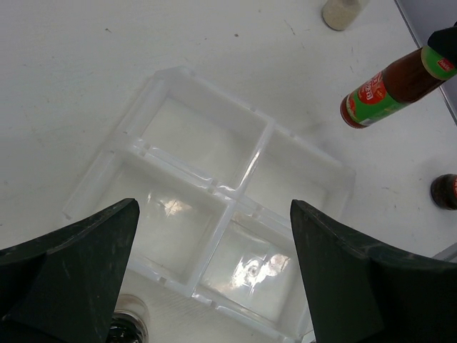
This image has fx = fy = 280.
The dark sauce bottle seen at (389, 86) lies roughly 0.280m from the fingertips.
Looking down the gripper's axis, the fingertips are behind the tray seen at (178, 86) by 0.258m.
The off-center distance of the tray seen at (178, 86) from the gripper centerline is 0.058m left.
